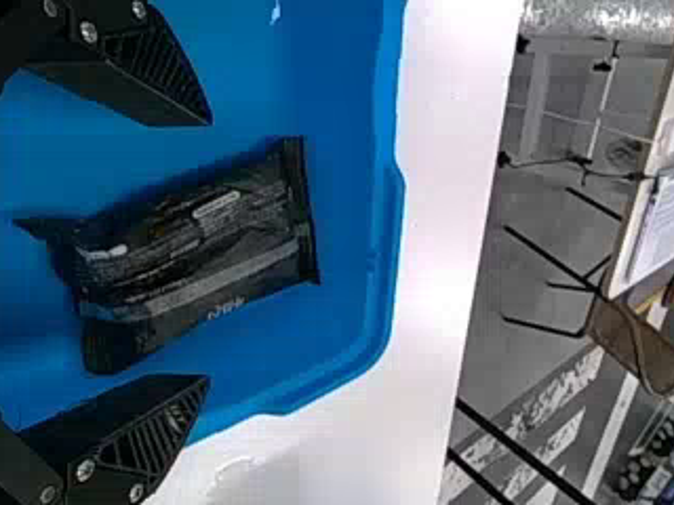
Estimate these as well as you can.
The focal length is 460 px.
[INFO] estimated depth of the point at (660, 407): 630.4 centimetres
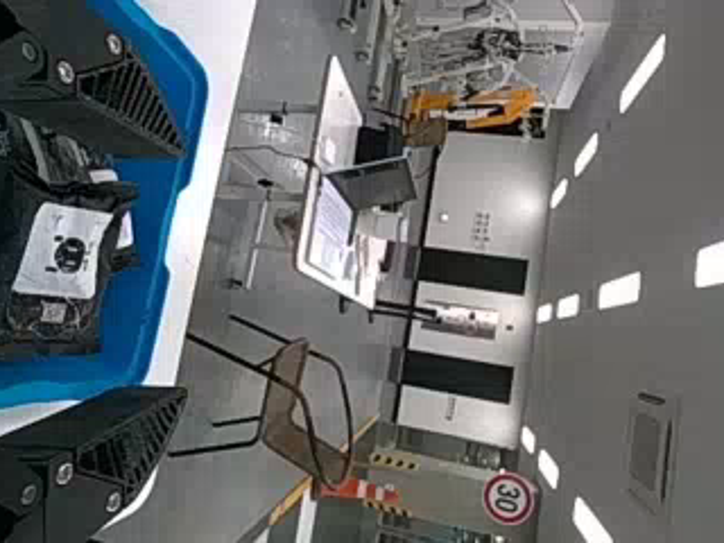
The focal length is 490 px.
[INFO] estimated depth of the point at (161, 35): 43.0 centimetres
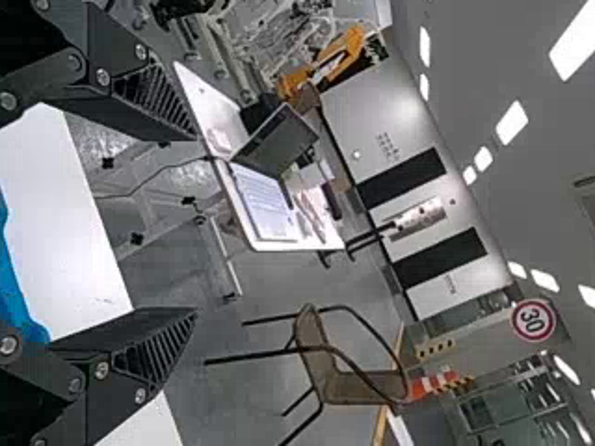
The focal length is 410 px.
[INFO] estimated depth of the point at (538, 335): 410.5 centimetres
